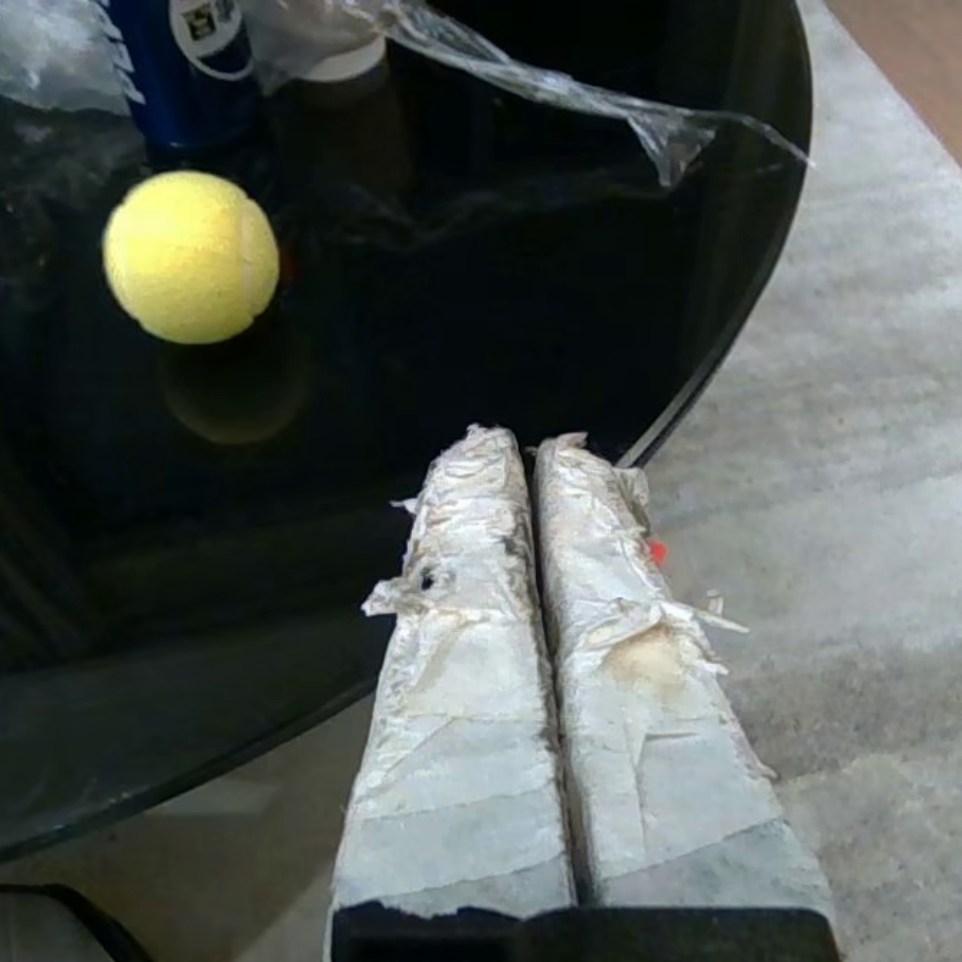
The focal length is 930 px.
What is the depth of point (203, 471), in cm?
35.1
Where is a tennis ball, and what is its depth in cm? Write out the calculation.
Position in the image: (189, 239)
Edge pixels: (128, 194), (253, 319)
Apparent span = √((253 - 128)² + (319 - 194)²) = 177 px
Actual span ≈ 6.4 cm
Depth = focal length · actual span / apparent span = 930 · 6.4 / 177 = 33.6 cm
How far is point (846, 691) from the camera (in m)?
0.714
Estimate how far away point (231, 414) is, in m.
0.366
